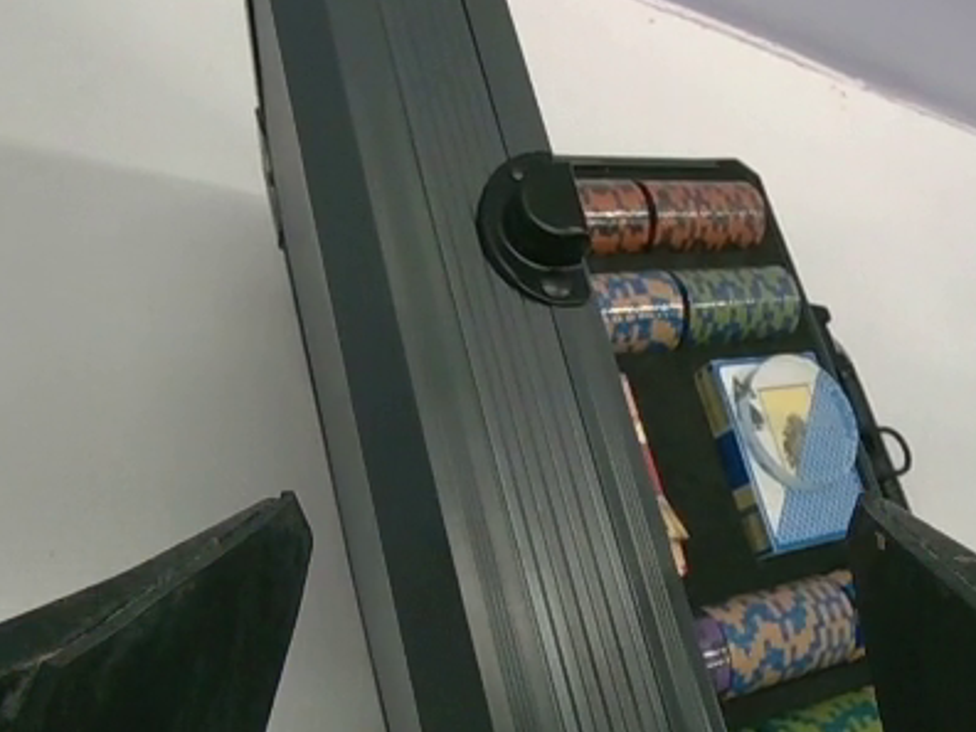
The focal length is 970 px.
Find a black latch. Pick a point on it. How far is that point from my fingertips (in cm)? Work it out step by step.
Where the fingertips would meet: pixel (574, 525), depth ≈ 14.9 cm
Black latch: pixel (528, 208), depth ≈ 17.8 cm
Ahead = object depth − fingertip depth = 17.8 − 14.9 = 2.9 cm
Right of the fingertips ≈ -1.0 cm
Down from the fingertips ≈ -5.5 cm
Total distance = √(ahead² + right² + down²) = √(2.9² + (-1.0)² + (-5.5)²) = 6.3 cm
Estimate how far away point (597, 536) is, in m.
0.167
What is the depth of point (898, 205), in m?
0.651
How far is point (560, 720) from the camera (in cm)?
15.2
